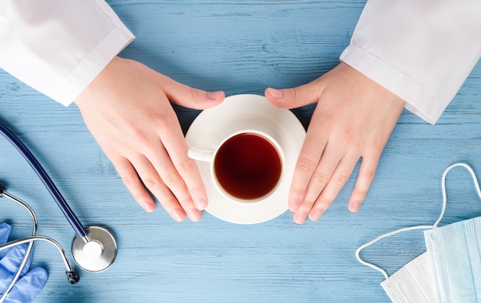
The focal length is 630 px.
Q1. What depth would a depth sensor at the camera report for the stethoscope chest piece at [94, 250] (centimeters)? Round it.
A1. It's 71 centimeters away.

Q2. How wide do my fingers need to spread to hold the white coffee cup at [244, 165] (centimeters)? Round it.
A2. It's about 8 centimeters across.

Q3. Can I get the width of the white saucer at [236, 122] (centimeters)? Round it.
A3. I'd put it at 14 centimeters.

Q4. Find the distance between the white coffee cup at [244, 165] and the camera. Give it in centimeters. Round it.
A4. That's 67 centimeters.

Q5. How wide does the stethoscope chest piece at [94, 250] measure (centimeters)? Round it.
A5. Somewhere near 5 centimeters.

